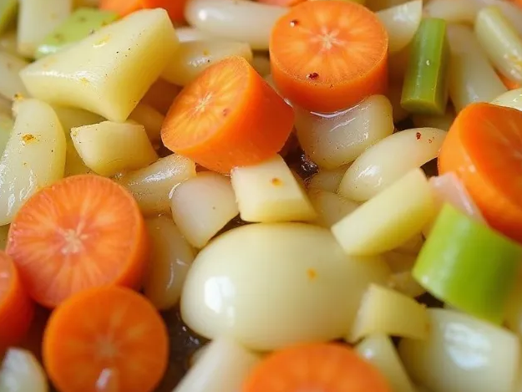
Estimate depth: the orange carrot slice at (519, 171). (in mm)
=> I'd say 186 millimetres.
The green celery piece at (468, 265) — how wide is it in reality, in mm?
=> Around 16 millimetres, I'd say.
